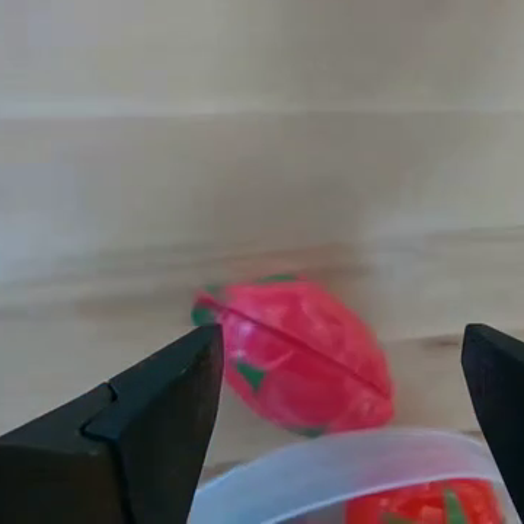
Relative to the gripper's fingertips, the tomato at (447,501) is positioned 36 mm to the right, 72 mm down and 25 mm forward.
